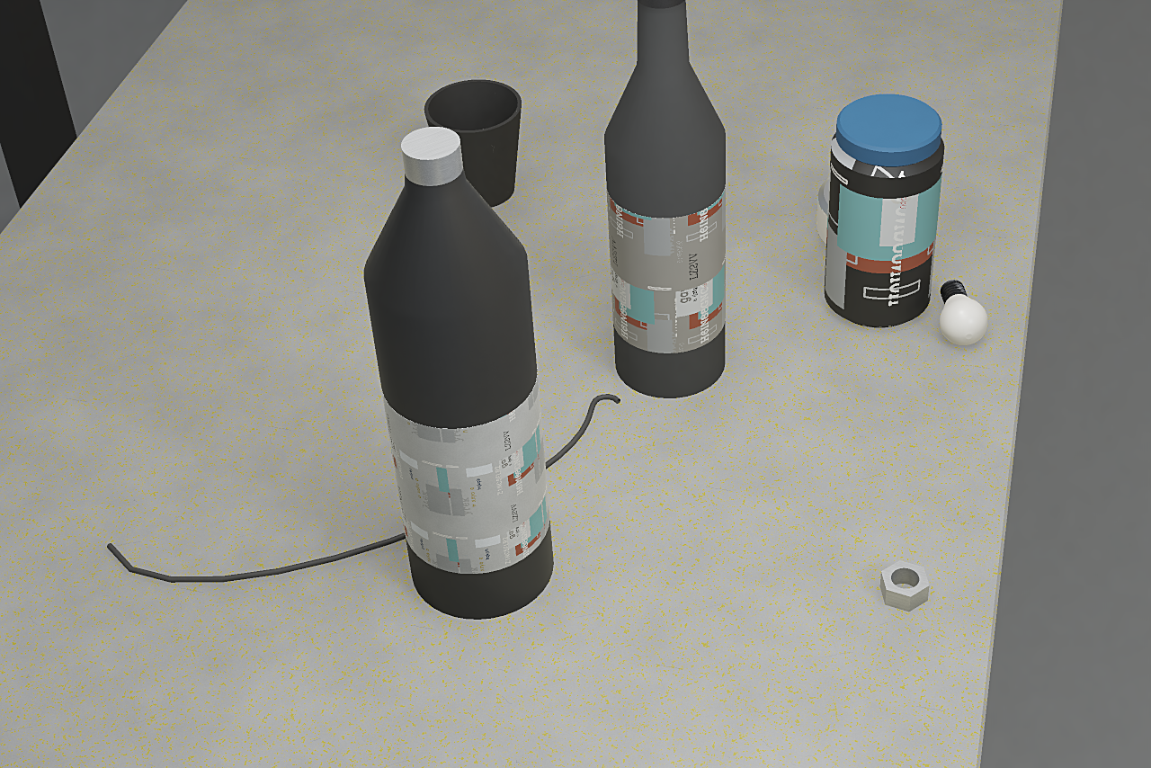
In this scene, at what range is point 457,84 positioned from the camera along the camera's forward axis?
4.639ft

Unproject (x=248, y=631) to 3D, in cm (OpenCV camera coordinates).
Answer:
(-19.6, 14.9, 110.5)

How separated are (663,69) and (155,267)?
0.477 m

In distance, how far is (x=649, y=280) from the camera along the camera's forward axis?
1180 mm

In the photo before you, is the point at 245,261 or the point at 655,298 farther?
the point at 245,261

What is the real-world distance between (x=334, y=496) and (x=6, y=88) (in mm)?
1873

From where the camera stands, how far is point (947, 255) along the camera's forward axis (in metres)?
1.347

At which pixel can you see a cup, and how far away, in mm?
[484, 146], 1373 mm

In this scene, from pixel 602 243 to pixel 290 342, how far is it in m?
0.245

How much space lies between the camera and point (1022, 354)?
1260mm

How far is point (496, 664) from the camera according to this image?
3.531 feet

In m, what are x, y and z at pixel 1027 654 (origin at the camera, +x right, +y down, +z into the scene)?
(0.556, 0.332, 2.266)

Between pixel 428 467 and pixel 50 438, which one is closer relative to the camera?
pixel 428 467

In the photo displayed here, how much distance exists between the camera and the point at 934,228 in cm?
125.0

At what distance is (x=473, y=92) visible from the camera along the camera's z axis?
1420 mm

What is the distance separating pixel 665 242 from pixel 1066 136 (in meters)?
2.119

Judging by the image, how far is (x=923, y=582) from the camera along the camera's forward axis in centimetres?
108.9
